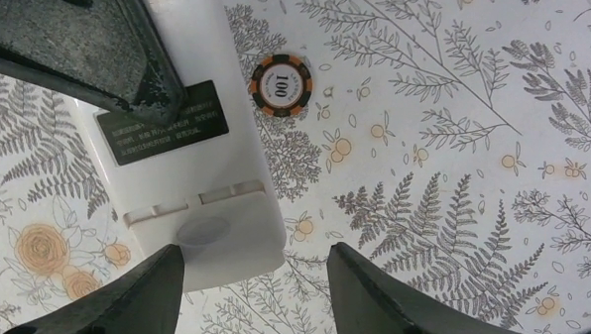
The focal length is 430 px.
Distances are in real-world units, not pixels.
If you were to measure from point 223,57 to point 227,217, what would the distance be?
0.165ft

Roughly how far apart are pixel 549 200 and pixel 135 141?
0.278 metres

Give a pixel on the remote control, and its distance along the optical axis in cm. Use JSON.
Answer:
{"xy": [204, 168], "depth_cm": 13.2}

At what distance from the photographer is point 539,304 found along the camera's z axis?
308mm

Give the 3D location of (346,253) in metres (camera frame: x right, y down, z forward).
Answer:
(0.015, 0.026, 0.130)

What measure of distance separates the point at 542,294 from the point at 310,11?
249mm

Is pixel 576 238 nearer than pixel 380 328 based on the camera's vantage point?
No

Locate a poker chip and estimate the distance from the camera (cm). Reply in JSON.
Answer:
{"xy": [281, 84], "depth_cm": 28.2}

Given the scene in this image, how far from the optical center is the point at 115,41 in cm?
10.8

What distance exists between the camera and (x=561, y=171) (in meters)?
0.296

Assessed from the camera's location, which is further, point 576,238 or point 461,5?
point 576,238

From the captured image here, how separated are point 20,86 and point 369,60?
0.767 ft

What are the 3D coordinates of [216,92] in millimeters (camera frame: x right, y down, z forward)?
(-23, -22, 126)

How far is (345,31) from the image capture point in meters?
0.281

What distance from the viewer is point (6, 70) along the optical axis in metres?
0.101

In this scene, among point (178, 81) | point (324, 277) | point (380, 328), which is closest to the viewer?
point (380, 328)

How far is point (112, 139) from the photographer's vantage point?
12.5cm

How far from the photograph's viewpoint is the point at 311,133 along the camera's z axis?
28.9 cm

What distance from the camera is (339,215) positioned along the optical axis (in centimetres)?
29.6
